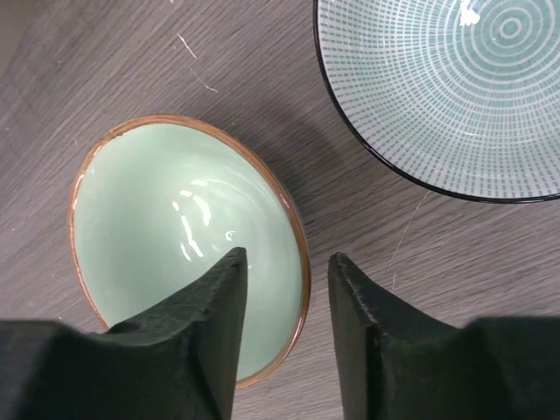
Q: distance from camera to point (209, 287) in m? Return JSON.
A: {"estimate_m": 0.103}
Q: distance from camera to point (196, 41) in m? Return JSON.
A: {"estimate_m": 0.200}
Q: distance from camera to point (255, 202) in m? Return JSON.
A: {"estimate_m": 0.164}
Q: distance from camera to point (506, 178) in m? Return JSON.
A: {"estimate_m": 0.111}
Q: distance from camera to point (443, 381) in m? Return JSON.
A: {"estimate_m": 0.044}
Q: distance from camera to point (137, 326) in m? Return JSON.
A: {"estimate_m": 0.075}
